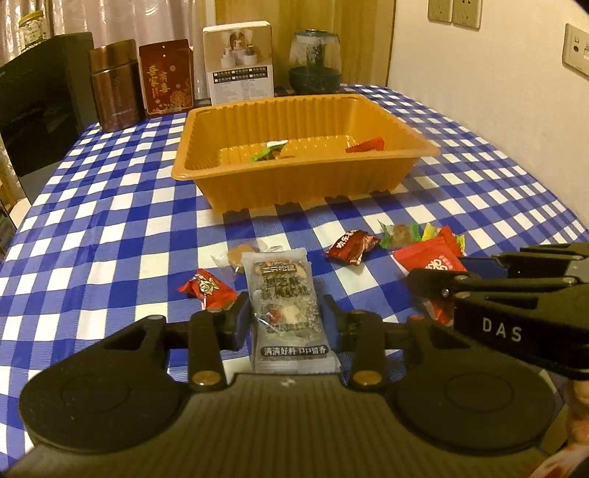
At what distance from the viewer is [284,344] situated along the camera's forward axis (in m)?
0.13

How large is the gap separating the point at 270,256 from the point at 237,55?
1.542ft

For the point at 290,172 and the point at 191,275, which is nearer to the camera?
the point at 191,275

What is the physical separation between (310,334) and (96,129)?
0.66 meters

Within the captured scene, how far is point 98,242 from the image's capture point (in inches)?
9.46

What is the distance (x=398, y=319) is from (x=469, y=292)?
0.09 meters

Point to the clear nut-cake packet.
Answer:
(285, 313)

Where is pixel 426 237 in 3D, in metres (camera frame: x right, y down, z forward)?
(0.133, 0.005, 0.239)

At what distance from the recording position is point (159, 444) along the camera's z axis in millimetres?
36

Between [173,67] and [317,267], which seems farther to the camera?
[173,67]

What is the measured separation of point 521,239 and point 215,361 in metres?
0.36

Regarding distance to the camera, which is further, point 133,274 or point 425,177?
point 425,177

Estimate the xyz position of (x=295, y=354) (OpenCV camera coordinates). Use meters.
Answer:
(0.004, 0.060, 0.127)

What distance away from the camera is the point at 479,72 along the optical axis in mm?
417

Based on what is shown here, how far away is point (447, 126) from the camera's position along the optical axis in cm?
51.2

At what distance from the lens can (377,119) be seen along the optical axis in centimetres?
35.2

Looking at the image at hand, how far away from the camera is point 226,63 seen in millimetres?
461

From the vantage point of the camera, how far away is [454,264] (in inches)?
6.23
